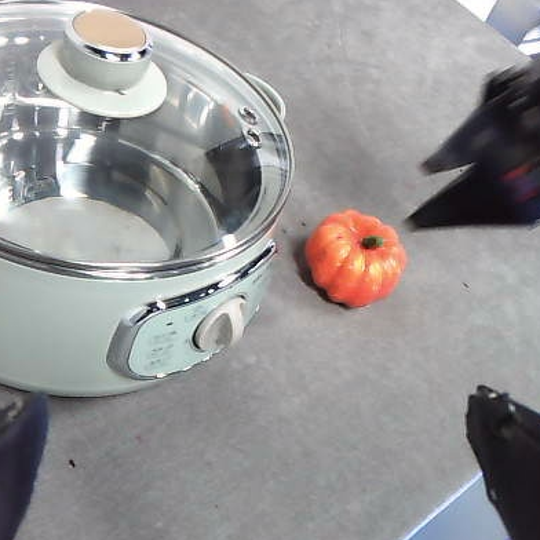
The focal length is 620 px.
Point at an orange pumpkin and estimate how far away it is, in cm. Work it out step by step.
Position in the image: (356, 255)
Edges: (313, 231), (394, 286)
Span in the image = sqrt((394 - 313)**2 + (286 - 231)**2) = 98 px
True span ~ 8.1 cm
Depth = focal length * true span / span in the image = 620 * 8.1 / 98 = 51.2 cm
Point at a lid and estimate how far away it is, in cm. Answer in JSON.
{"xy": [68, 137], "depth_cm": 45.2}
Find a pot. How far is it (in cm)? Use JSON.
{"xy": [75, 175], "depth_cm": 47.8}
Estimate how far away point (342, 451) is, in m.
0.45
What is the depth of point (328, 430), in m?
0.45
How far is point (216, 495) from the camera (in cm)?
39.7
